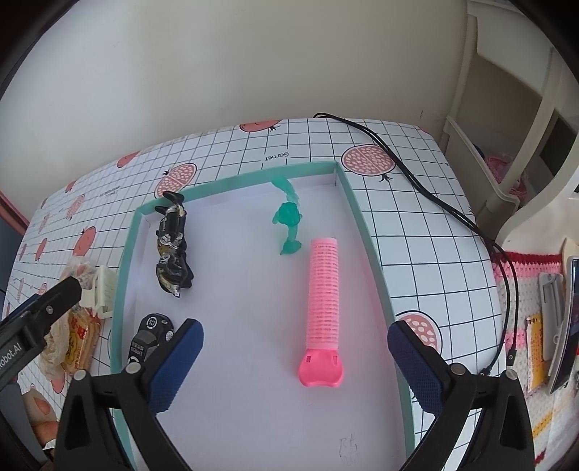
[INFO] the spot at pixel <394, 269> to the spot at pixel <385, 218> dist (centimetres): 5
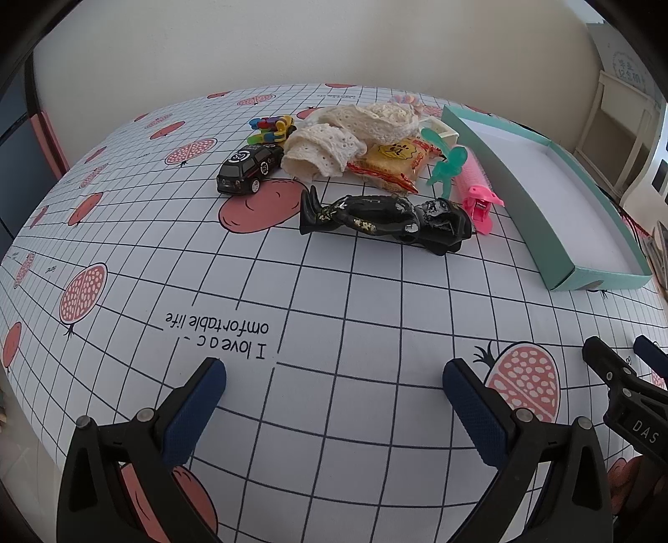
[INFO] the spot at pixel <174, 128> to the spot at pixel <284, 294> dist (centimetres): 44
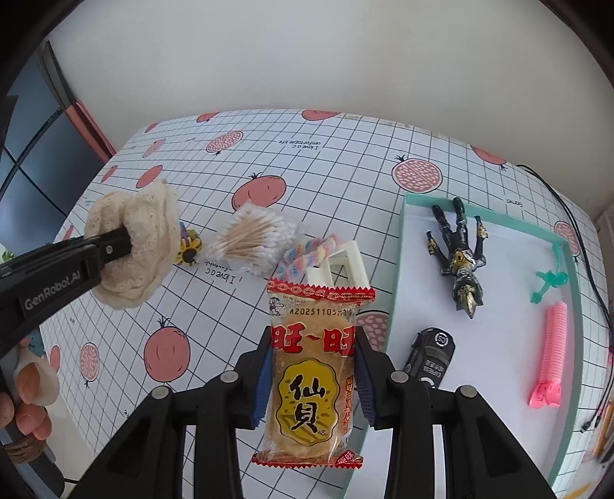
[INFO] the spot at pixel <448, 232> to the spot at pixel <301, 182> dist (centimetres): 18
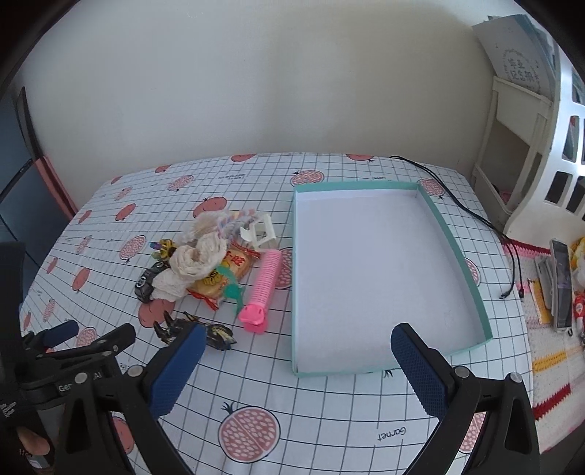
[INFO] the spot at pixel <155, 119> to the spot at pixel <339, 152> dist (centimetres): 62
